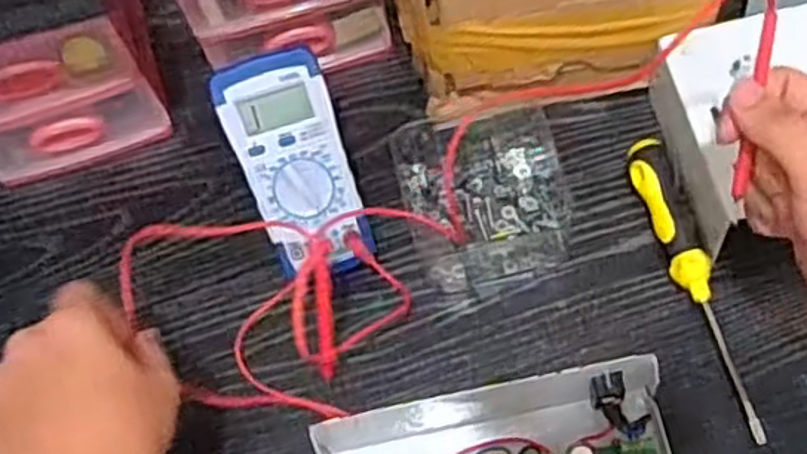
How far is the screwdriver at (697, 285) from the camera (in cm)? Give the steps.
Edge pixels: (636, 141), (763, 445)
Actual size across the line of sight: about 21.2 cm
Size in the image = sqrt((763 - 636)^2 + (445 - 141)^2) = 329 px
Focal length: about 880 px
Depth = focal length * actual size / size in the image = 880 * 21.2 / 329 = 56.7 cm
